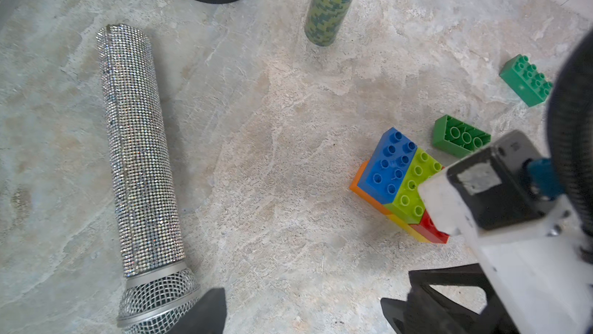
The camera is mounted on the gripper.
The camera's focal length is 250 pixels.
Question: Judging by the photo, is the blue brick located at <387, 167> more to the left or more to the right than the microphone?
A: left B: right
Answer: B

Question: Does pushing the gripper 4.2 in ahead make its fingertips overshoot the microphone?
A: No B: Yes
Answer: B

